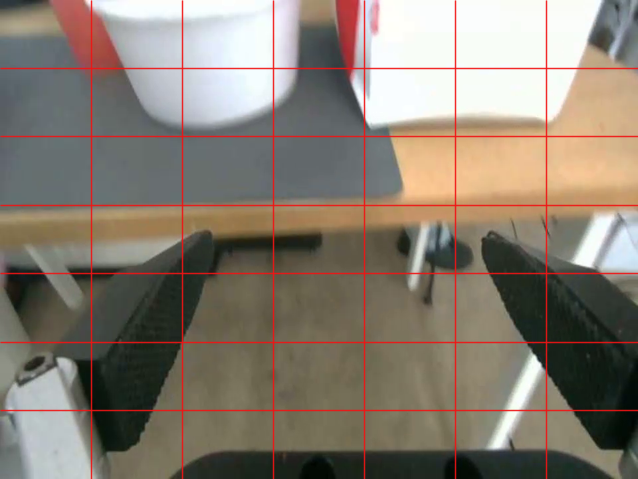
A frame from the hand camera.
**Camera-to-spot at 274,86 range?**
14.1 inches

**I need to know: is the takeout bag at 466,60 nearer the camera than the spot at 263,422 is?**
Yes

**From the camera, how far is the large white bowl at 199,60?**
11.6 inches

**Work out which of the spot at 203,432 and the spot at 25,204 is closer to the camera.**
The spot at 25,204

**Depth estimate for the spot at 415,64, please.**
12.1 inches

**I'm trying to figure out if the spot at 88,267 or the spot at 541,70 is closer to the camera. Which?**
The spot at 541,70

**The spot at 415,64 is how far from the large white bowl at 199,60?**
8.0 inches

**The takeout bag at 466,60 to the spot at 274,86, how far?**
7.8 inches

